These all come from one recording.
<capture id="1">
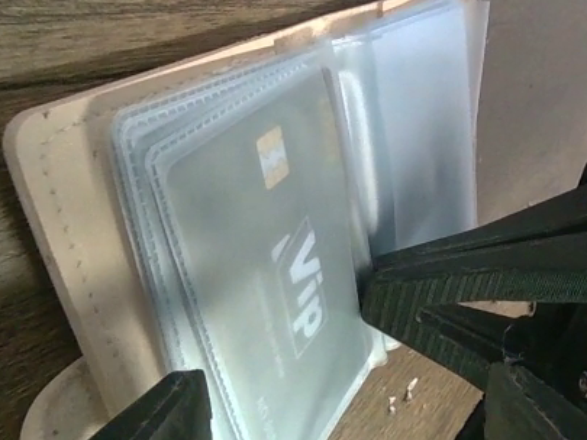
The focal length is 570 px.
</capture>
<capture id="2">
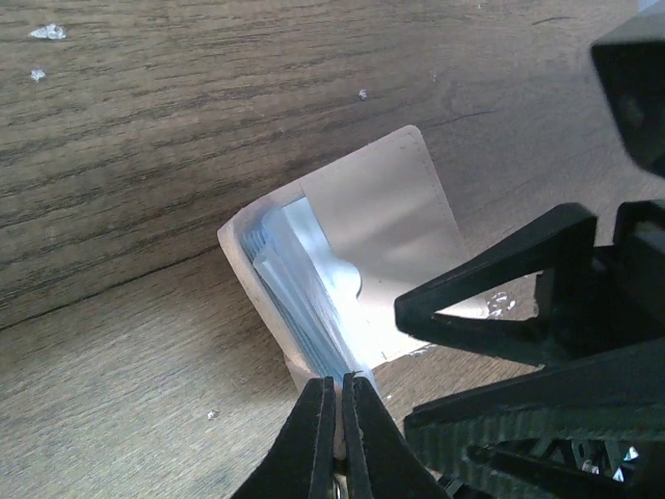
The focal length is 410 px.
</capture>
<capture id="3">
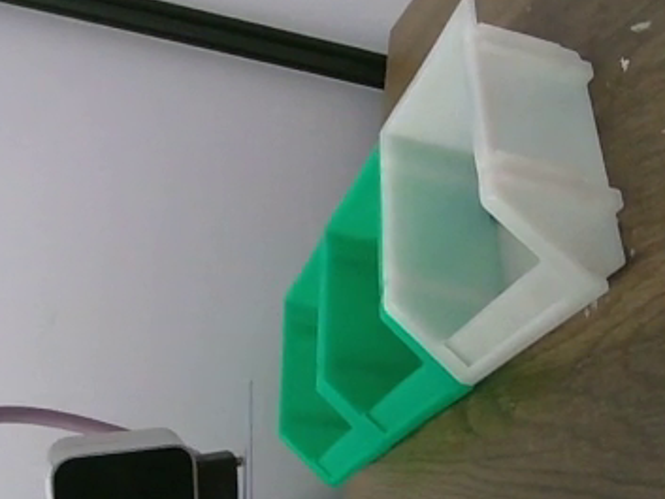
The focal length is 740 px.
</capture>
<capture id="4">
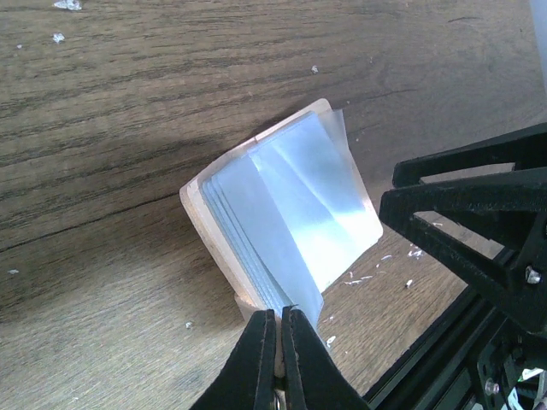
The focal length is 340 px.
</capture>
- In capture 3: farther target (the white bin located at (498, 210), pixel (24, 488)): pixel (24, 488)
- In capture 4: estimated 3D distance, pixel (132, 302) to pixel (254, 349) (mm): 106
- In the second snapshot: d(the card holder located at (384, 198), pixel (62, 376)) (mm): 142
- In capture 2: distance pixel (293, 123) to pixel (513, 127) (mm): 188
